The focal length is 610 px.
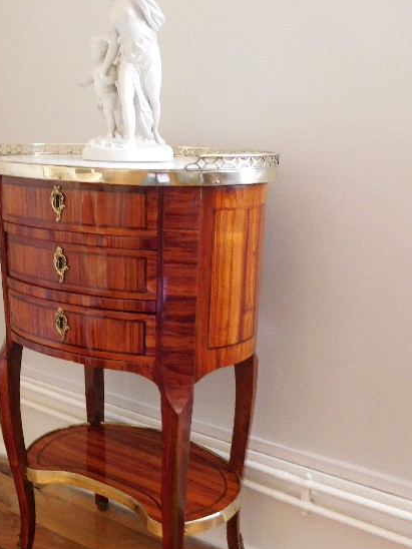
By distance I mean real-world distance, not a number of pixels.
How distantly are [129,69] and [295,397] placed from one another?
81 centimetres

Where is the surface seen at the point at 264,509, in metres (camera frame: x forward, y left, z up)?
(1.48, -0.14, -0.58)

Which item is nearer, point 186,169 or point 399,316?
point 186,169

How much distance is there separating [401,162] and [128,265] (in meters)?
0.59

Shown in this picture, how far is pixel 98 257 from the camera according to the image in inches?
42.0

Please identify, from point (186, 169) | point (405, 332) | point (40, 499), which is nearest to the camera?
point (186, 169)

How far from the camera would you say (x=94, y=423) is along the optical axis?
5.20 feet

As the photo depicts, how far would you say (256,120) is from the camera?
1.39 metres

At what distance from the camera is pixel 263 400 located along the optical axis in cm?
147

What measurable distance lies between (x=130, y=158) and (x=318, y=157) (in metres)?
0.42

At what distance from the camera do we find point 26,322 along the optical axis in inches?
47.0

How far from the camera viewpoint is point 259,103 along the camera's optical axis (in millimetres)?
1380

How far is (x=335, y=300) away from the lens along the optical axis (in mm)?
1353

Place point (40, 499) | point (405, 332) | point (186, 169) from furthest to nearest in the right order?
point (40, 499) → point (405, 332) → point (186, 169)

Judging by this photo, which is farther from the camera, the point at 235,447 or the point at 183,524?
the point at 235,447

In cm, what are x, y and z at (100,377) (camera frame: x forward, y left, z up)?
(161, 28, -28)

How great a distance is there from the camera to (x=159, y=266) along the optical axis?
3.45 ft

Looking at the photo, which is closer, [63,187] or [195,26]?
[63,187]

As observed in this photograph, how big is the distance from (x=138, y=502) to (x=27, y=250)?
0.56 m

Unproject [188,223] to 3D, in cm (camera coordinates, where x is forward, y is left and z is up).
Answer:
(104, 3, 9)

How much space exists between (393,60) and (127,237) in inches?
25.1

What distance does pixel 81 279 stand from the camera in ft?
3.58

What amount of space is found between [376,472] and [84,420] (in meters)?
0.83
